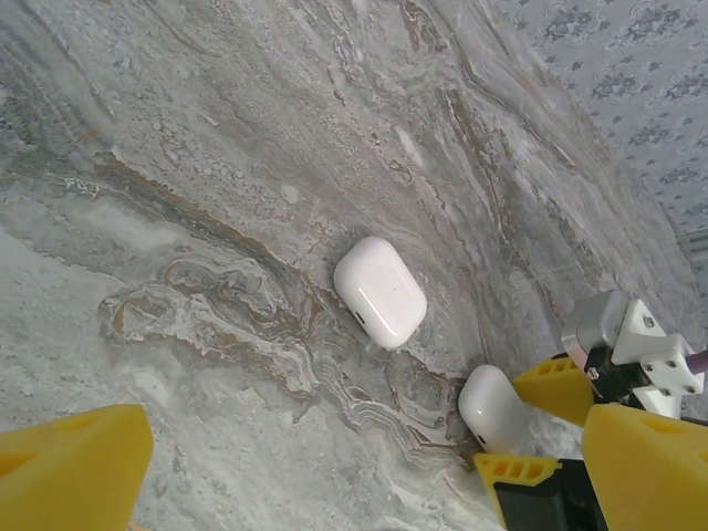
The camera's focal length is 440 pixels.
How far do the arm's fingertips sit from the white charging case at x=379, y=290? Approx. 0.144 metres.
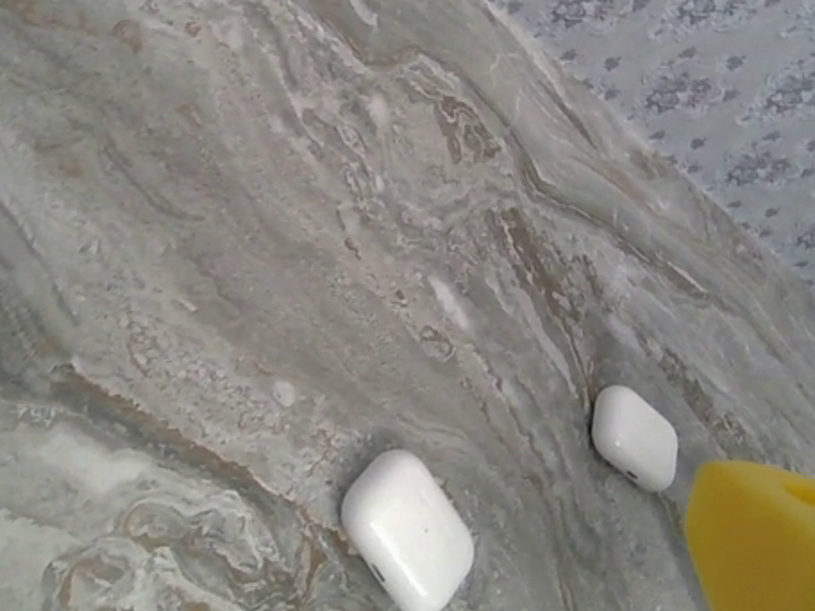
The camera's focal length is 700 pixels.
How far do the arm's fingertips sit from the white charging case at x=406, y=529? Approx. 0.198 metres.
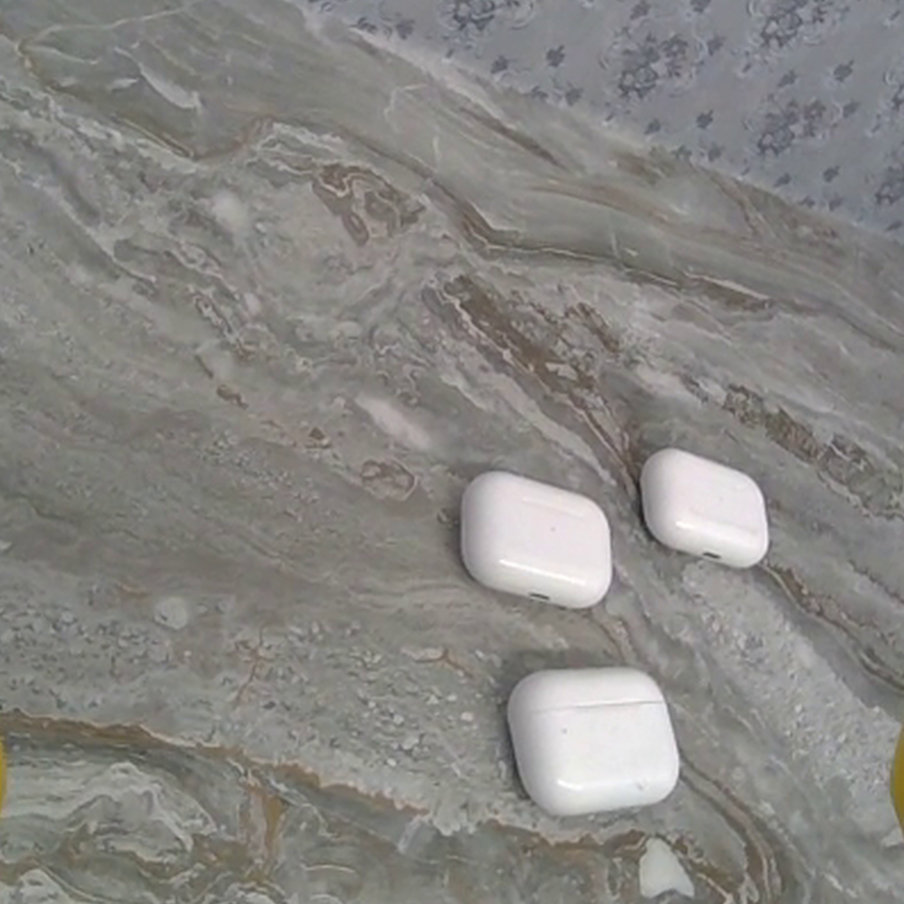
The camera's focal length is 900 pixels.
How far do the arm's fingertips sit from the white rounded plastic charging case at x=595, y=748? Approx. 0.203 metres.
